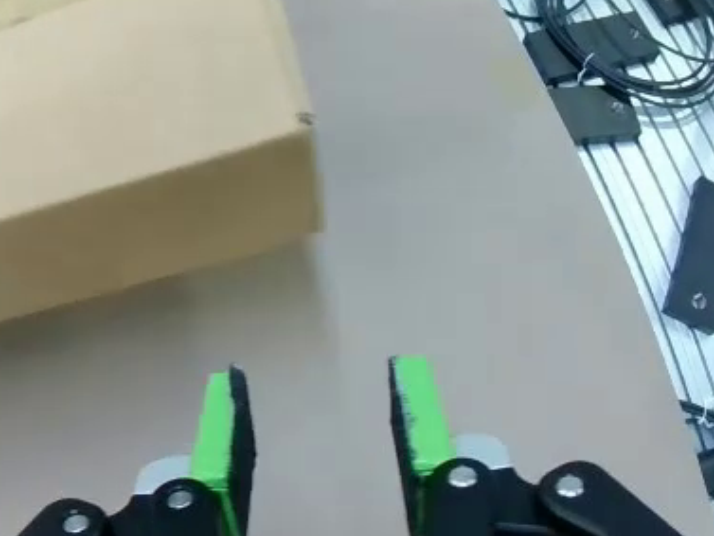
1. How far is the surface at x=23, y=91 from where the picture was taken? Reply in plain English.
10.9 inches from the camera.
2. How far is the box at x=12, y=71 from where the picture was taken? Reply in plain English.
11.1 inches from the camera.
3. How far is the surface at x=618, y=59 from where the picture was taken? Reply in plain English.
26.6 inches from the camera.
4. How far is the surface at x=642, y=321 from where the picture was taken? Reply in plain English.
17.8 inches from the camera.
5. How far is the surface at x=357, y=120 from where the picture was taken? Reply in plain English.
19.3 inches from the camera.
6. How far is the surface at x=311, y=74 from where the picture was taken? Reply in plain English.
19.8 inches from the camera.
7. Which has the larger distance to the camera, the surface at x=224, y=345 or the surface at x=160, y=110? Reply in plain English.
I think the surface at x=224, y=345.
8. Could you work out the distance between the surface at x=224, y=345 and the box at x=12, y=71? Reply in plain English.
8.7 inches
